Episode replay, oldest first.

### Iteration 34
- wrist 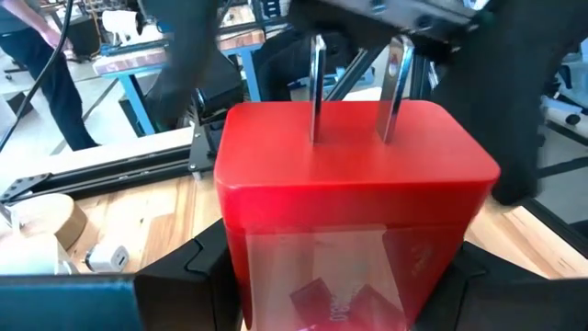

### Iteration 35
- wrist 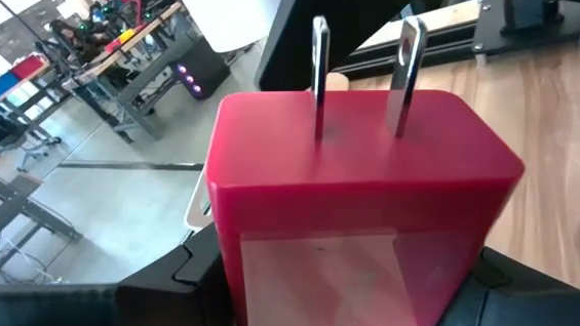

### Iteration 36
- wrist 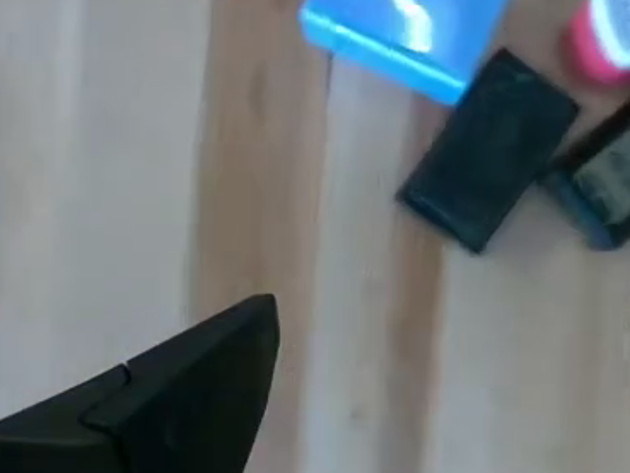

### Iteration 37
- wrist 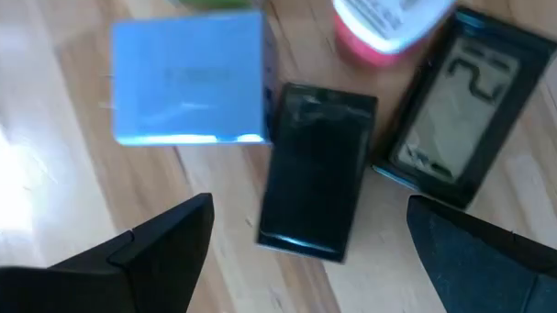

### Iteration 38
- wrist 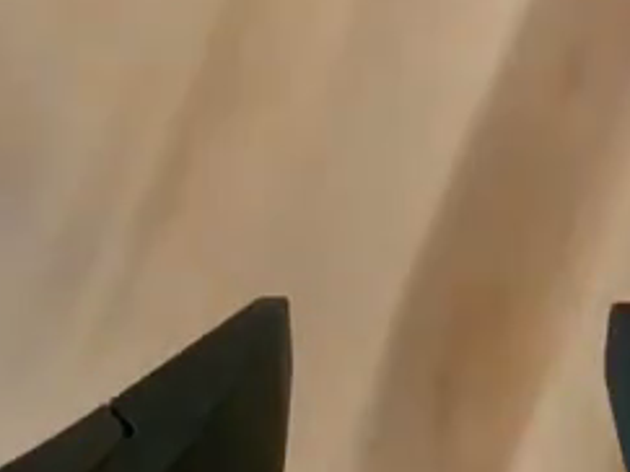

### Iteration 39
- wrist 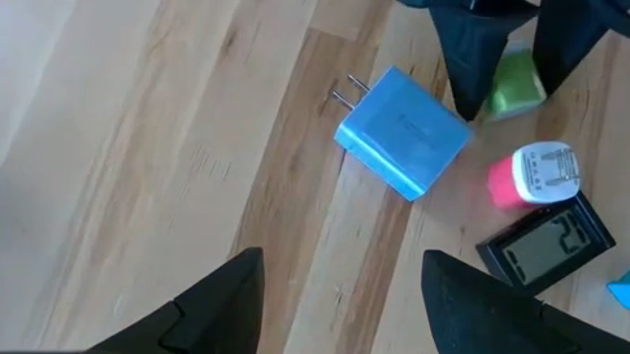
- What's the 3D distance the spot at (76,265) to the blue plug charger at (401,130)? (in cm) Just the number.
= 18.6
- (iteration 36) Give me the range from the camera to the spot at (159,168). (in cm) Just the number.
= 20.1
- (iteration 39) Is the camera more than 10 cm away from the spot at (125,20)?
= Yes
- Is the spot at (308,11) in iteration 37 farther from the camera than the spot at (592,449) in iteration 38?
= No
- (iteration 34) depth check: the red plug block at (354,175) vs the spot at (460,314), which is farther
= spot at (460,314)
